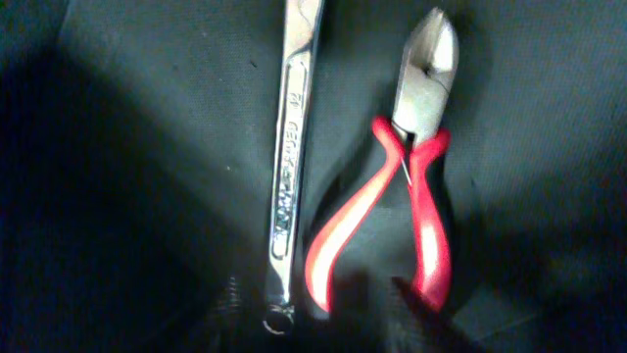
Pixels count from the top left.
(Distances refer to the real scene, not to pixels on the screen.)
line length the spot at [109, 332] to the spot at [260, 259]	5.9 cm.
the spot at [76, 213]–the spot at [507, 129] distance	15.9 cm.
the spot at [169, 300] distance to camera	13.3 cm.
the spot at [260, 259] vs the spot at [507, 129] nearer	The spot at [507, 129].
measured depth of the spot at [109, 332]	11.1 cm.
the spot at [26, 145] range from camera	12.5 cm.
nearer to lens (the spot at [579, 258] / the spot at [76, 213])	The spot at [579, 258].
